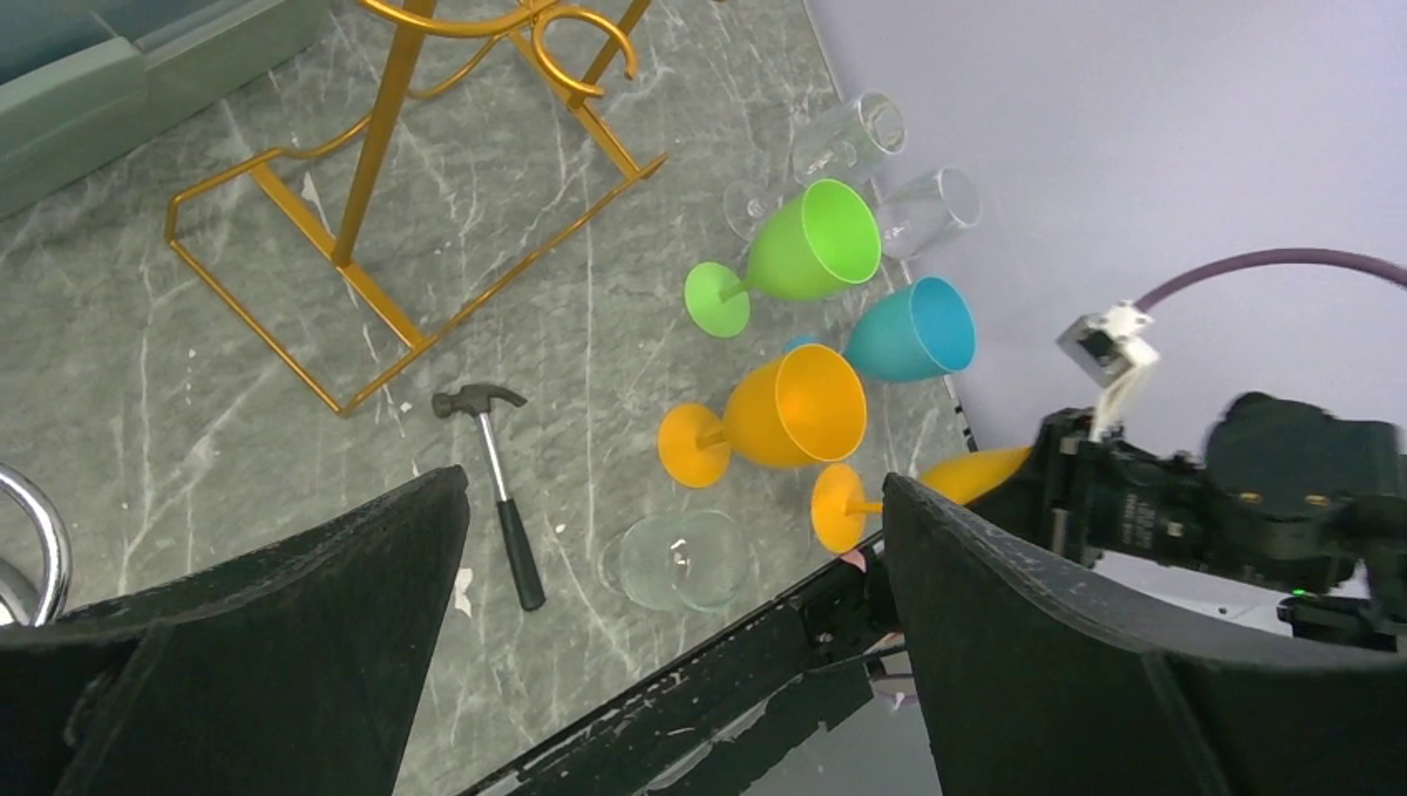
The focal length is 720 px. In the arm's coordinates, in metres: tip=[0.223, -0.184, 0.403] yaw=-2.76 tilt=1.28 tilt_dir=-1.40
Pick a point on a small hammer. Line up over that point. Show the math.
Small hammer: at (477, 397)
Going straight down, the gripper lands at: (344, 585)
Gap right in the picture ≈ 0.063 m
Gap up in the picture ≈ 0.134 m
Picture right, in the arm's axes = (cos(yaw), sin(yaw)) = (cos(-2.76), sin(-2.76)) = (-0.928, -0.372)
Picture up, in the arm's axes = (-sin(yaw), cos(yaw)) = (0.372, -0.928)
Move = gap right × picture right + gap up × picture up = 0.063 × (-0.928, -0.372) + 0.134 × (0.372, -0.928) = (-0.009, -0.148) m
New position = tip + move = (0.223, -0.184) + (-0.009, -0.148) = (0.214, -0.332) m
Distance to move = √((-0.009)² + (-0.148)²) = 0.148 m
Lined up already (within 0.02 m)? 0.148 ≥ 0.02, so no
